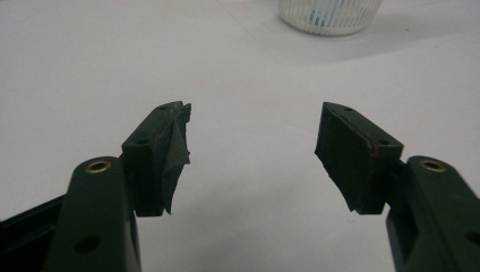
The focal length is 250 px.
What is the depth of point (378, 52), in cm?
28.0
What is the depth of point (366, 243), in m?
0.135
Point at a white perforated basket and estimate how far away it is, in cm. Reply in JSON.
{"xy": [324, 17], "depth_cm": 27.5}
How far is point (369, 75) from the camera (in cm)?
24.8
